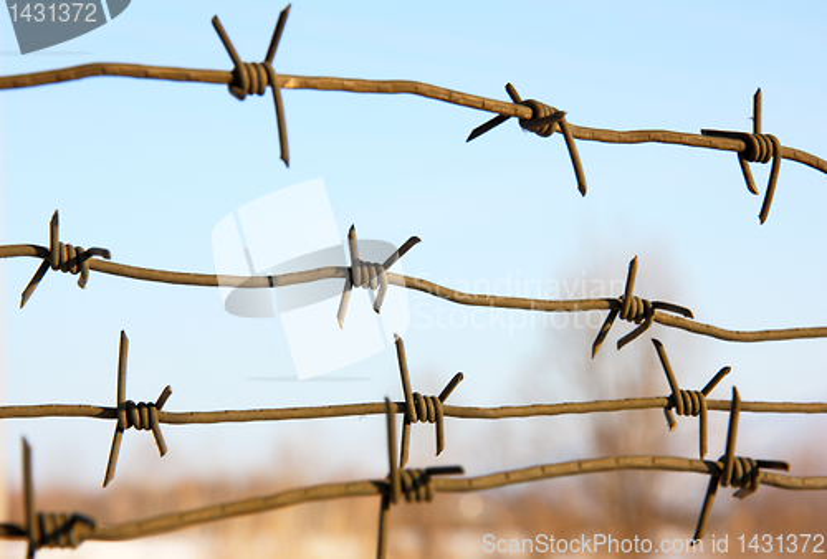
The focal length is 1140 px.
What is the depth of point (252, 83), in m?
0.276
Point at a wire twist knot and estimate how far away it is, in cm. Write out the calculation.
Pixel: (258, 76)
Endpoints: (217, 17), (288, 166)
Span in the image = sqrt((288 - 217)^2 + (166 - 17)^2) = 165 px
Real span ≈ 4.0 cm
Depth = focal length * real span / span in the image = 1140 * 4.0 / 165 = 27.6 cm
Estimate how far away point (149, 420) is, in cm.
30.6
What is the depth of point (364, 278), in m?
0.317
